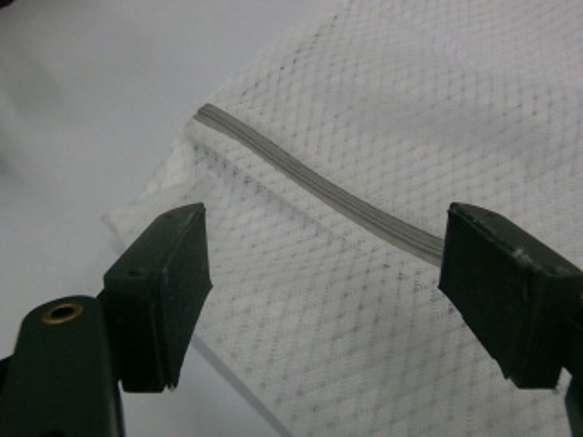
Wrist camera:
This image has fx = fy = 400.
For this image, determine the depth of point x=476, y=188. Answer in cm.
About 16.3cm from the camera.
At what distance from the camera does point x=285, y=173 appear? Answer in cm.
The camera is 18.0cm from point x=285, y=173.
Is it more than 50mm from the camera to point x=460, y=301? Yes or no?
yes
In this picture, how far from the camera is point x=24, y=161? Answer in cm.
The camera is 21.4cm from point x=24, y=161.
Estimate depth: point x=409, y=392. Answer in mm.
Looks like 132mm.
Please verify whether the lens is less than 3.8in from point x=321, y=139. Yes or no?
no
